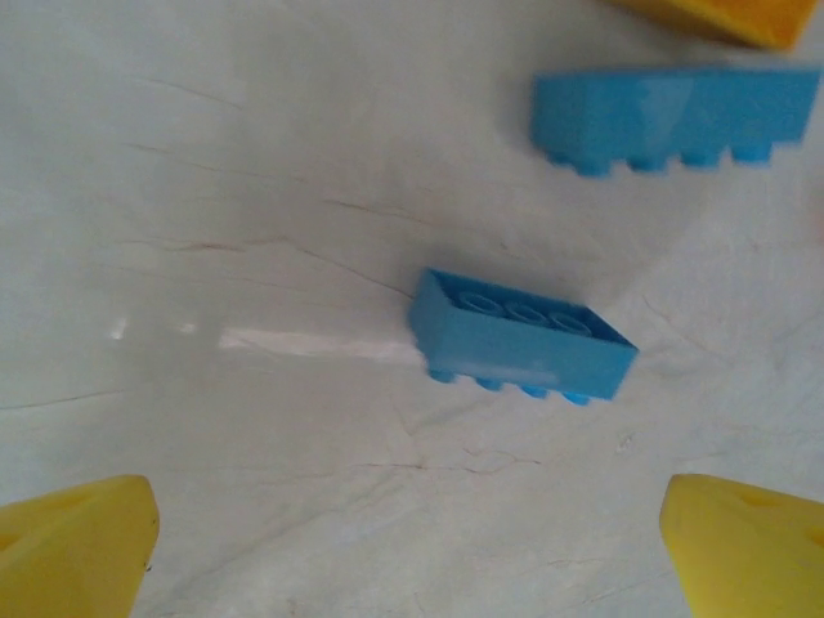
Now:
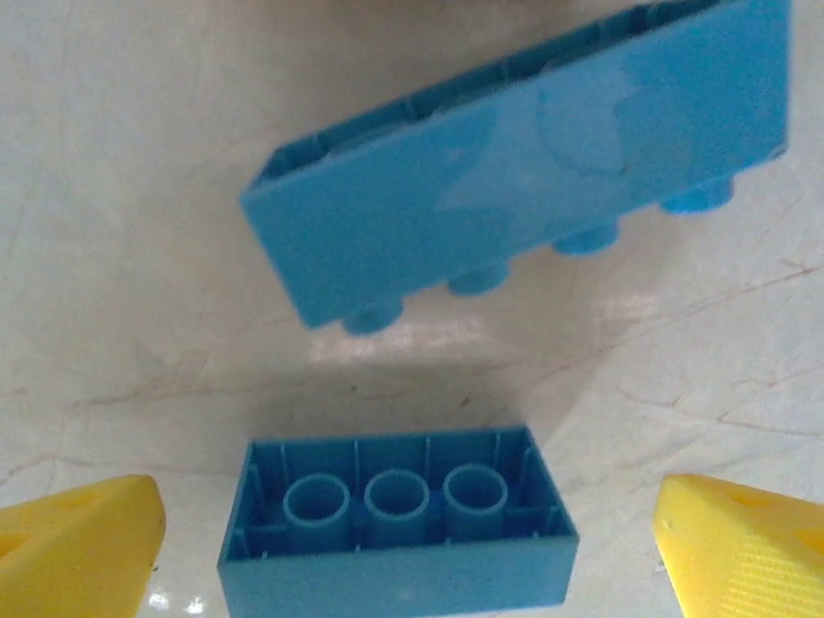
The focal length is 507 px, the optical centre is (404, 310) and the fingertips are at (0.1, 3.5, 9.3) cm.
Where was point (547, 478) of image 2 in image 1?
[610, 327]
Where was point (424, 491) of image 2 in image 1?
[540, 315]
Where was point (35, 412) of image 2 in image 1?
[296, 198]
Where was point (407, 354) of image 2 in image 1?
[542, 230]
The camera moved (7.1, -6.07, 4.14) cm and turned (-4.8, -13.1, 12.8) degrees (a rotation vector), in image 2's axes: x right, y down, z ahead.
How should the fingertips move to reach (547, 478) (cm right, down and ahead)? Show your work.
Match in image 1: (610, 327)
Lens distortion: small
Corrected for the turn = (610, 327) rotated by (4.8, 13.1, -12.8) degrees = (756, 217)
Shift in y = 217 - 478 = -261 px
Pixels from centre = 217 - 310 = -93 px
Depth = (focal length · move down - pixels from centre · move ahead) / shift = (507 · (-6.07) - (-93) · 4.14) / (-261) = (-3077.49 - (-385.02)) / (-261) = -2692.47 / (-261) = 10.3 cm
Right of the camera = (x - centre x) · depth / focal length = (547 - 404) · 10.3 / 507 = 2.9 cm
Down from the camera = (y - centre y) · depth / focal length = (478 - 310) · 10.3 / 507 = 3.4 cm
Offset = (right, down, depth) - fingertips = (2.9, 3.4, 10.3) - (0.1, 3.5, 9.3) = (2.8, -0.1, 1.0) cm
Between the fingers? maybe
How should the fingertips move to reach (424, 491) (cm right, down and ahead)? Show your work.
Match in image 1: (540, 315)
Lens distortion: small
Corrected for the turn = (540, 315) rotated by (4.8, 13.1, -12.8) degrees = (667, 224)
Shift in y = 224 - 491 = -267 px
Pixels from centre = 224 - 310 = -86 px
Depth = (focal length · move down - pixels from centre · move ahead) / shift = (507 · (-6.07) - (-86) · 4.14) / (-267) = (-3077.49 - (-356.04)) / (-267) = -2721.45 / (-267) = 10.2 cm
Right of the camera = (x - centre x) · depth / focal length = (424 - 404) · 10.2 / 507 = 0.4 cm
Down from the camera = (y - centre y) · depth / focal length = (491 - 310) · 10.2 / 507 = 3.6 cm
Offset = (right, down, depth) - fingertips = (0.4, 3.6, 10.2) - (0.1, 3.5, 9.3) = (0.3, 0.1, 0.9) cm
Between the fingers? maybe
